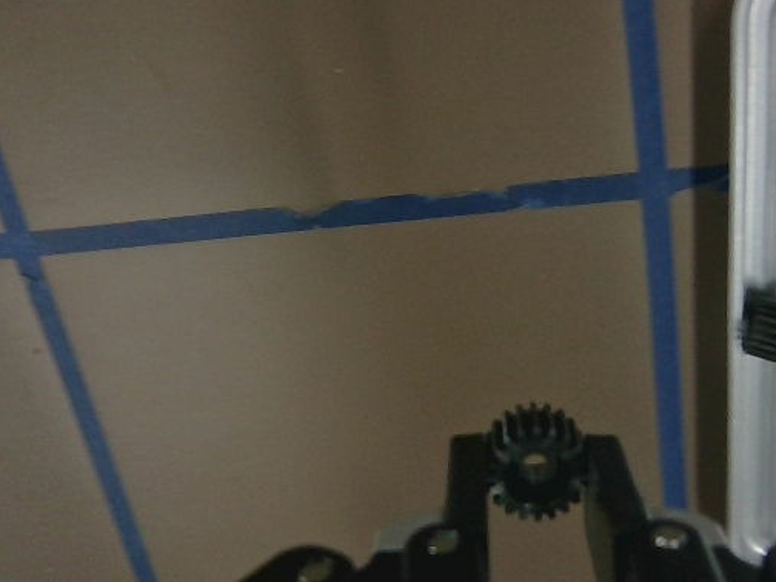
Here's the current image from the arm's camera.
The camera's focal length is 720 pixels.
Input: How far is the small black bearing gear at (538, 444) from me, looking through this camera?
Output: Somewhere near 14.8 cm.
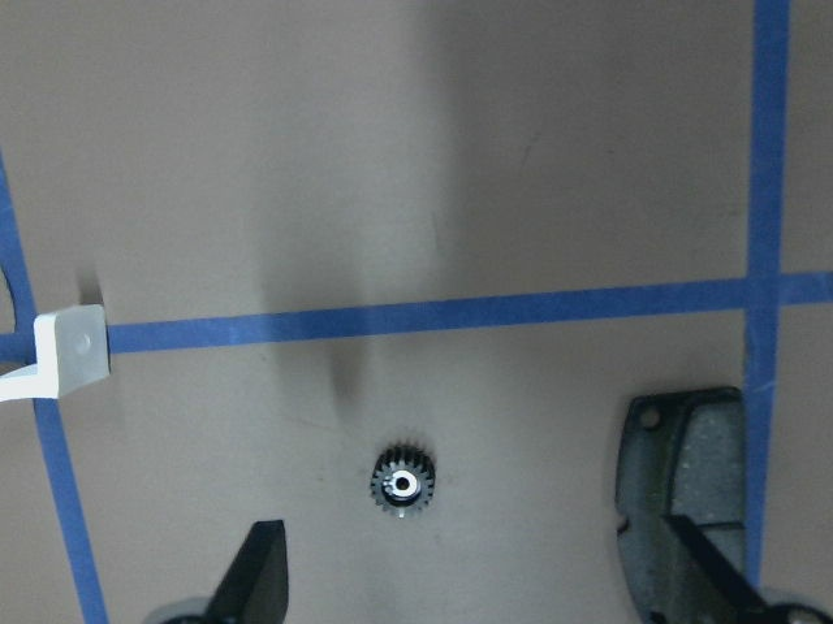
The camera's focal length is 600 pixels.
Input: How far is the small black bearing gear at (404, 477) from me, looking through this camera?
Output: Somewhere near 20.4 cm.
